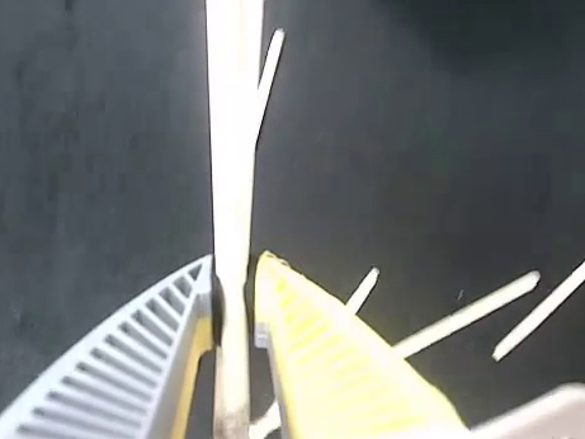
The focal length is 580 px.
**From where this photo was taken, how far away is the spot at pixel (551, 326)?**
0.306m

**From where this photo was taken, how far away is the spot at pixel (286, 249)?**
0.295m

**From where this photo was taken, how far away is the spot at pixel (528, 80)?**
0.315m

**From where this photo was taken, how far away is the spot at pixel (424, 215)?**
0.304m

**From where this photo was taken, how far away is the spot at pixel (525, 344)?**
0.303m

**From where this photo was taken, how far away is the spot at pixel (326, 135)?**
0.301m

**i need the depth for the spot at pixel (321, 19)**
0.303m

